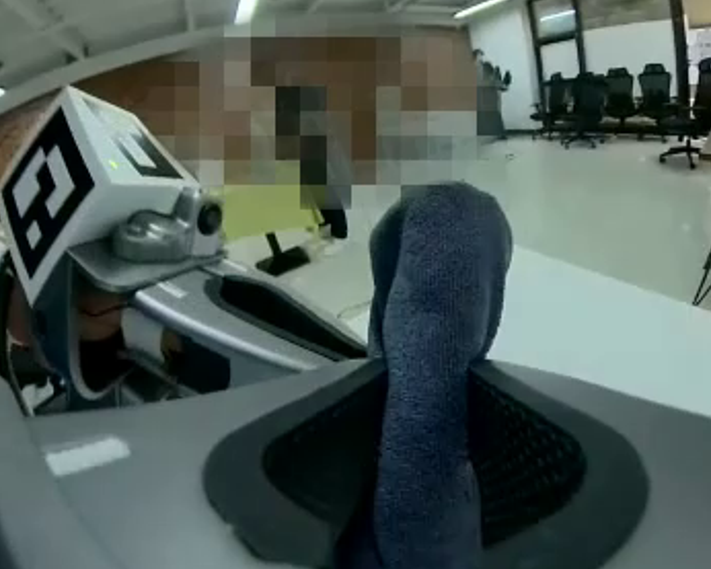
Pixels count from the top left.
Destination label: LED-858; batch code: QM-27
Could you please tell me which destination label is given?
LED-858
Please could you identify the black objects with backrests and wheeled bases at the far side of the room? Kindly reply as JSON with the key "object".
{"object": "office chairs"}
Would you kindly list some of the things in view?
Blue cloth, patterned cube, office chairs, white table, ceiling lights
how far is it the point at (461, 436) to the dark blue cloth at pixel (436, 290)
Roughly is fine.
The distance is about 5cm.
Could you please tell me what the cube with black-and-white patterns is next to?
The patterned cube is next to a small silver device with a dark round lens.
